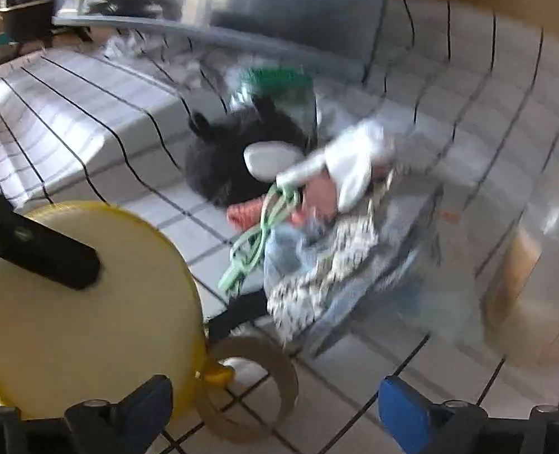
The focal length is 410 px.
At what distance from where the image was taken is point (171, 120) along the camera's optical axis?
0.370m

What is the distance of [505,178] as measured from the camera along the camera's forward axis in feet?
1.092

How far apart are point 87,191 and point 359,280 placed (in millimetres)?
235

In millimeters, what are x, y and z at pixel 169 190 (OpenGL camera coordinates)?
(-89, 31, -330)

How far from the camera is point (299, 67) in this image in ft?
1.180

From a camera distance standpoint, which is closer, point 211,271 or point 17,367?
point 17,367

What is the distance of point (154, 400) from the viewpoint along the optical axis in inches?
3.90

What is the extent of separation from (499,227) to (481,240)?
0.028 meters

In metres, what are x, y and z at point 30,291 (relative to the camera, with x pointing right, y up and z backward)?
(-0.092, -0.022, -0.132)

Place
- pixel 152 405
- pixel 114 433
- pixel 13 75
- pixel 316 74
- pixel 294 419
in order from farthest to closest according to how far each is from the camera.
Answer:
pixel 13 75, pixel 316 74, pixel 294 419, pixel 152 405, pixel 114 433

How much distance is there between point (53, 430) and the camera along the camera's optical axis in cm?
6.9

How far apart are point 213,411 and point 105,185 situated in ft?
0.722

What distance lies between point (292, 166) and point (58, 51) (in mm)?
572

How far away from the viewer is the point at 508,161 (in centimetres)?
33.5

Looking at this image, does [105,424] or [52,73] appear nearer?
[105,424]

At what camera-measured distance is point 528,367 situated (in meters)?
0.199

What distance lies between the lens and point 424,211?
0.215 m

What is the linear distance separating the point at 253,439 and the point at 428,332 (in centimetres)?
12.3

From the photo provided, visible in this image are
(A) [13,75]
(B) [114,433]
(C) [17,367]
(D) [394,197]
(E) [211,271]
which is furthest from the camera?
(A) [13,75]

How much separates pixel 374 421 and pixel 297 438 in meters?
0.039

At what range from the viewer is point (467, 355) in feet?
0.714

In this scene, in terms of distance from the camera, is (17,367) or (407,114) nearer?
(17,367)

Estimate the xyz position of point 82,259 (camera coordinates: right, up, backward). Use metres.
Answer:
(-0.072, -0.010, -0.138)
